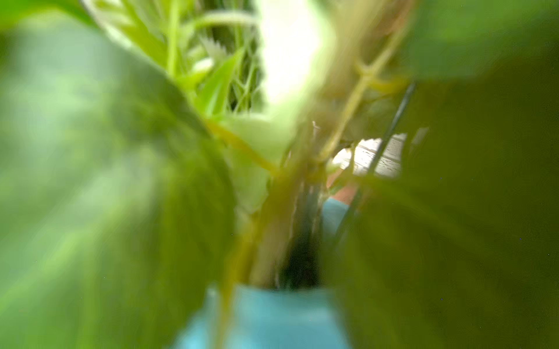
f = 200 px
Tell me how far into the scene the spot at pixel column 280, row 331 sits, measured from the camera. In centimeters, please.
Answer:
6.1 cm
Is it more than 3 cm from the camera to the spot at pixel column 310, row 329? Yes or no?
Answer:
yes
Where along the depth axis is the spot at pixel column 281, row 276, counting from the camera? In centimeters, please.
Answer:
8.8 cm
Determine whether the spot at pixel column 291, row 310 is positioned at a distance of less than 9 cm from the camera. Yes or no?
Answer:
yes
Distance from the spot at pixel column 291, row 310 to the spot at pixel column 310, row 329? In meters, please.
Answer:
0.008 m
